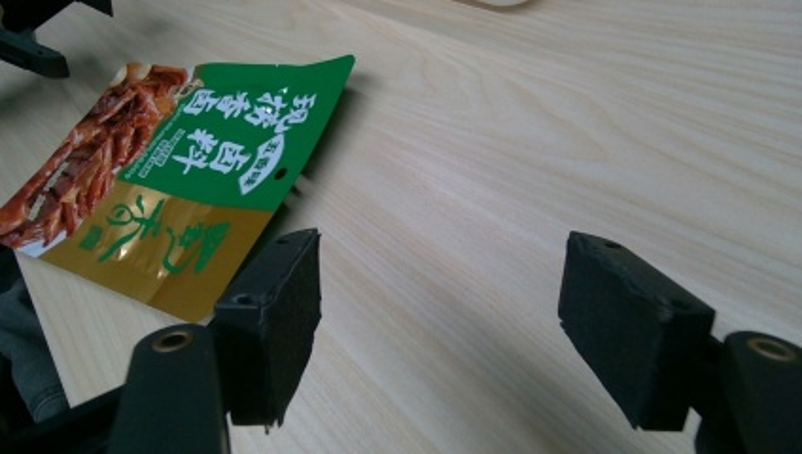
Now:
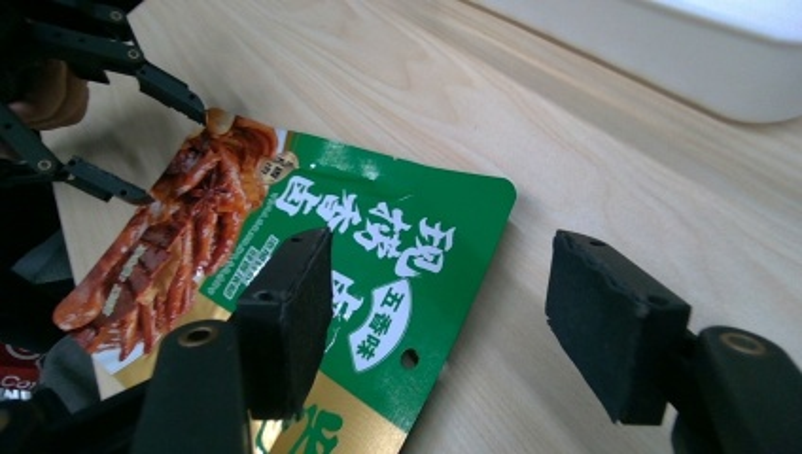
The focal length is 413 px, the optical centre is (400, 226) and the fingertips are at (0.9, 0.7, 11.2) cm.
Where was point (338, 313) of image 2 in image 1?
[231, 169]
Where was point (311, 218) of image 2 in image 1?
[212, 113]
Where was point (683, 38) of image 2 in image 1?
out of view
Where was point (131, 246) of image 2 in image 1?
[55, 169]
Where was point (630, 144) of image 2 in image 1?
[440, 34]
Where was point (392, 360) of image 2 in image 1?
[268, 179]
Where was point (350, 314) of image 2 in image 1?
[241, 166]
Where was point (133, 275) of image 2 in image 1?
[57, 184]
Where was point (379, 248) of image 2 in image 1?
[264, 122]
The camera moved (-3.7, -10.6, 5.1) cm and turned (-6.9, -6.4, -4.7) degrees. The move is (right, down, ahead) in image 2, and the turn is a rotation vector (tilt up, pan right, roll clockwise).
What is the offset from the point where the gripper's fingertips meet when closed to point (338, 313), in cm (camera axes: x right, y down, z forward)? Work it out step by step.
Match in image 1: (231, 169)
Lens distortion: small
Corrected for the turn = (231, 169) rotated by (6.9, 6.4, 4.7) degrees = (286, 109)
Parallax in y = 109 - 313 = -204 px
Pixels from centre = 109 - 226 = -117 px
Depth = (focal length × move down - pixels from centre × move ahead) / parallax = (413 × (-10.6) - (-117) × 5.1) / (-204) = (-4377.8 - (-596.7)) / (-204) = -3781.1 / (-204) = 18.5 cm
Right of the camera = (x - centre x) × depth / focal length = (338 - 400) × 18.5 / 413 = -2.8 cm
Down from the camera = (y - centre y) × depth / focal length = (313 - 226) × 18.5 / 413 = 3.9 cm
Offset = (right, down, depth) - fingertips = (-2.8, 3.9, 18.5) - (0.9, 0.7, 11.2) = (-3.7, 3.2, 7.3) cm
Between the fingers? no
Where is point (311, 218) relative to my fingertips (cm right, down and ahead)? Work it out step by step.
Match in image 1: (212, 113)
Lens distortion: small
Corrected for the turn = (212, 113) rotated by (6.9, 6.4, 4.7) degrees = (270, 50)
Parallax in y = 50 - 218 = -168 px
Pixels from centre = 50 - 226 = -176 px
Depth = (focal length × move down - pixels from centre × move ahead) / parallax = (413 × (-10.6) - (-176) × 5.1) / (-168) = (-4377.8 - (-897.6)) / (-168) = -3480.2 / (-168) = 20.7 cm
Right of the camera = (x - centre x) × depth / focal length = (311 - 400) × 20.7 / 413 = -4.5 cm
Down from the camera = (y - centre y) × depth / focal length = (218 - 226) × 20.7 / 413 = -0.4 cm
Offset = (right, down, depth) - fingertips = (-4.5, -0.4, 20.7) - (0.9, 0.7, 11.2) = (-5.4, -1.1, 9.5) cm
Between the fingers? no
